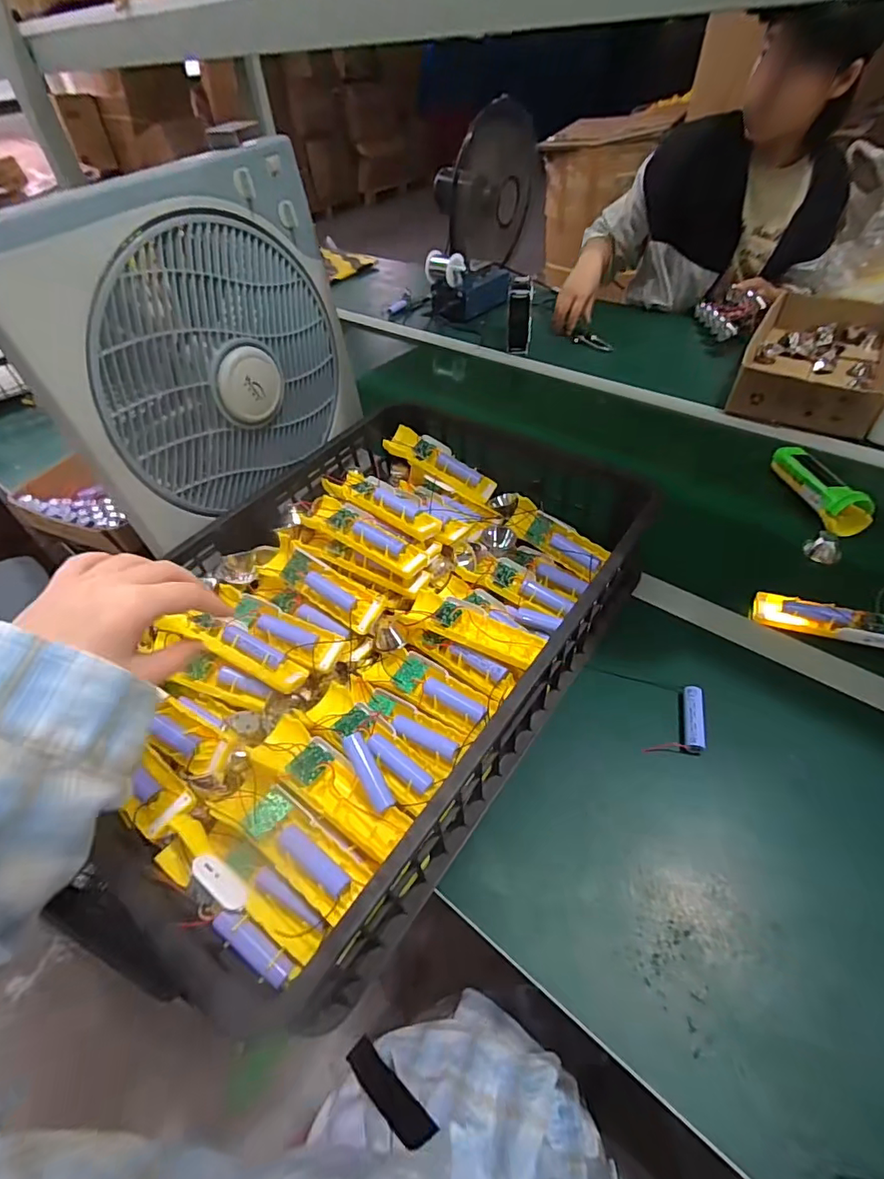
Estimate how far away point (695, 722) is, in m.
0.496
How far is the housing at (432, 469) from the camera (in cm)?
69.3
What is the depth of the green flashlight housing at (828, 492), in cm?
70.4
